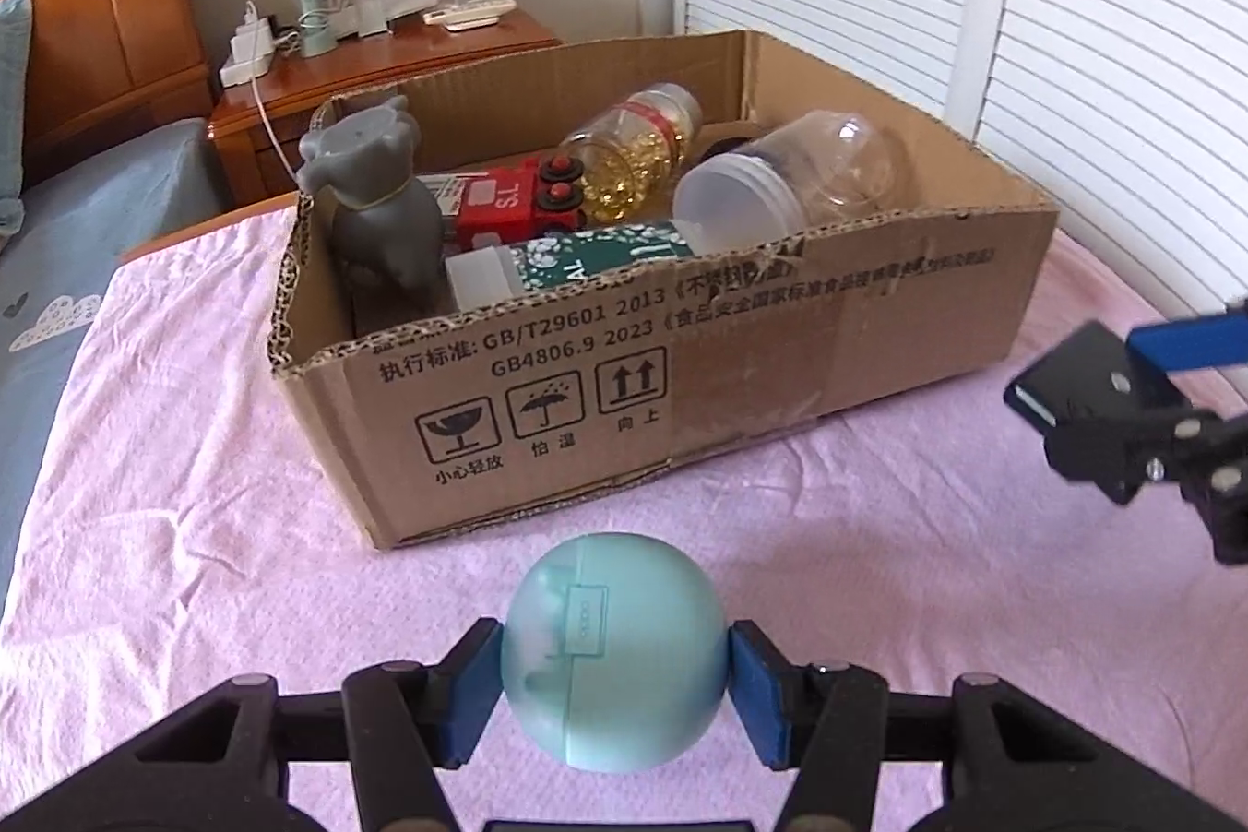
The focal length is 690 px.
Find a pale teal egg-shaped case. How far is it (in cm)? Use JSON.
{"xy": [614, 650], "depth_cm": 13.1}
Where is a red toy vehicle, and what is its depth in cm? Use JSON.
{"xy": [516, 203], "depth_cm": 24.5}
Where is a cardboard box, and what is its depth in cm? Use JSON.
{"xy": [719, 397], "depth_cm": 20.1}
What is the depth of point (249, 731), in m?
0.076
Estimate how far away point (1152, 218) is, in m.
0.404
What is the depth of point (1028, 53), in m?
0.454
